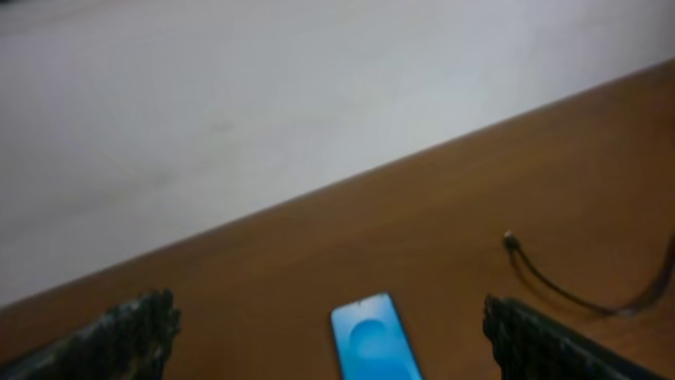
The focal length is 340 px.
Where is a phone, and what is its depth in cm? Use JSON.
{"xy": [373, 348], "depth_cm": 36.6}
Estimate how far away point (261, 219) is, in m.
0.612
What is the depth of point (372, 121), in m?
0.584
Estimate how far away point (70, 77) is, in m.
0.444
